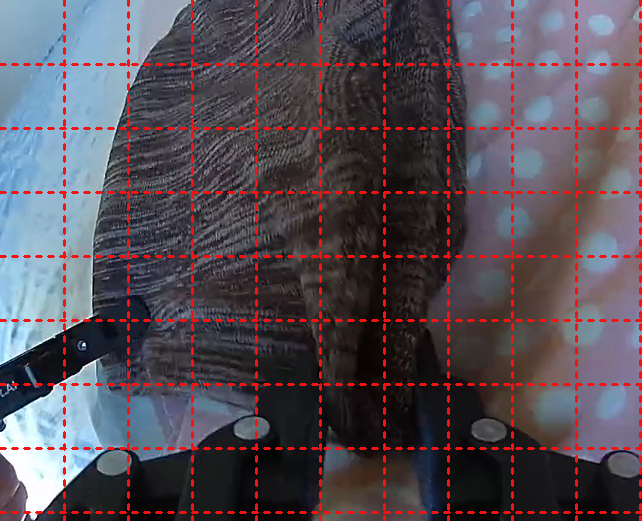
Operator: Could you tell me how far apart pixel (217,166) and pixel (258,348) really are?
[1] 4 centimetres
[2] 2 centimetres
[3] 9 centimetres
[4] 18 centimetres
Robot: 3
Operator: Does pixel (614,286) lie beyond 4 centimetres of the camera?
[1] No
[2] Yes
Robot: 2
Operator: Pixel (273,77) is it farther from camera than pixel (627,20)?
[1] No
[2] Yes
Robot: 2
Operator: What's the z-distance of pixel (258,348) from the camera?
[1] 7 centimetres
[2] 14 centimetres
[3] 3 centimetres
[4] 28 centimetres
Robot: 2
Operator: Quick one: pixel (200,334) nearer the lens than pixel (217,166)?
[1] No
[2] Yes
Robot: 2
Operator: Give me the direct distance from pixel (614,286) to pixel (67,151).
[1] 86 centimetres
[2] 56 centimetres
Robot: 2
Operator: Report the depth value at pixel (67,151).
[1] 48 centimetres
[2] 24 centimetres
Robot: 1
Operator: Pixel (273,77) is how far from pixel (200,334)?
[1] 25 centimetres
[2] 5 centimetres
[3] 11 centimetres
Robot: 3
